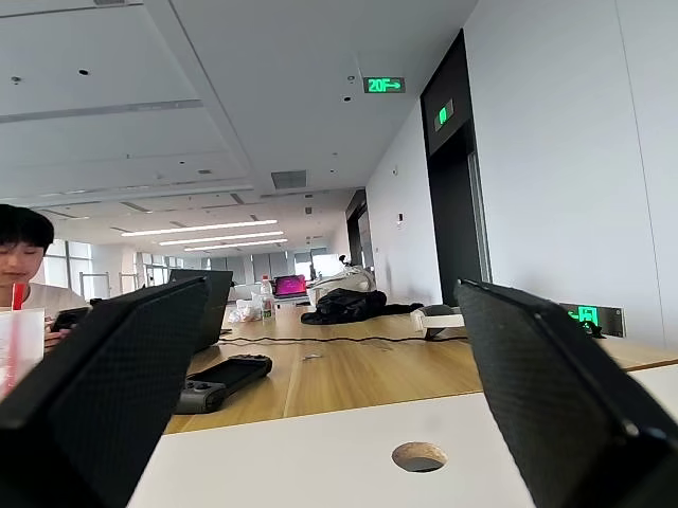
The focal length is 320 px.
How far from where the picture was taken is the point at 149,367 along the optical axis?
0.07 metres

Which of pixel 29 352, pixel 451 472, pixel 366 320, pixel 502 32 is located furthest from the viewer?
pixel 502 32

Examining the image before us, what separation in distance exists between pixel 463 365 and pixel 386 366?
134 millimetres

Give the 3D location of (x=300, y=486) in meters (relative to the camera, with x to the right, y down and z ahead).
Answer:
(-0.035, 0.188, 0.280)

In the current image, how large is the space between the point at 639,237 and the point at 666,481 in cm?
156.2

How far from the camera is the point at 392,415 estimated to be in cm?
38.7

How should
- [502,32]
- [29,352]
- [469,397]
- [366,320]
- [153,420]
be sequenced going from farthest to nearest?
1. [502,32]
2. [366,320]
3. [29,352]
4. [469,397]
5. [153,420]

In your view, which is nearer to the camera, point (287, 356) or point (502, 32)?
point (287, 356)

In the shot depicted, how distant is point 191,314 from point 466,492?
267 millimetres

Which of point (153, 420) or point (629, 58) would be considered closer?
point (153, 420)

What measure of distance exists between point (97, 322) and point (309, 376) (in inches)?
21.97

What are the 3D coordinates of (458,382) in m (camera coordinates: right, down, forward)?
(0.173, 0.164, 0.473)

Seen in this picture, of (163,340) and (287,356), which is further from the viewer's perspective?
(287,356)

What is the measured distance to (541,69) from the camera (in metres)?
1.57

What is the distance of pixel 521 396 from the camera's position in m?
0.07

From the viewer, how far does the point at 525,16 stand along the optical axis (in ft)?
5.37

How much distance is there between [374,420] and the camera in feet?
1.25

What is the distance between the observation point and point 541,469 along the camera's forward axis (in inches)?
2.54

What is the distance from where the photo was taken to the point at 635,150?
3.836 feet

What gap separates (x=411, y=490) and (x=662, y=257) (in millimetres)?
1372

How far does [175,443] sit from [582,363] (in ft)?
1.48

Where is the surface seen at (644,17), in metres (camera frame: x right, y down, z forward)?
(1.061, -0.887, 1.074)

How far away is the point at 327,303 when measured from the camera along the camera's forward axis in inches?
53.81
